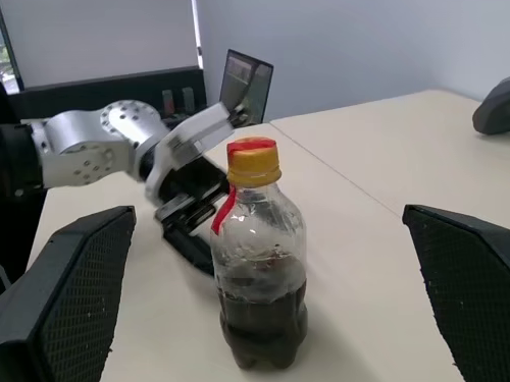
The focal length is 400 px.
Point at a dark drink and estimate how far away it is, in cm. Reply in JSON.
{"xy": [262, 321], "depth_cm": 25.2}
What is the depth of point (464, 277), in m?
0.08
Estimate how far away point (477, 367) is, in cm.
7.5
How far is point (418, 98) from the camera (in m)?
0.78
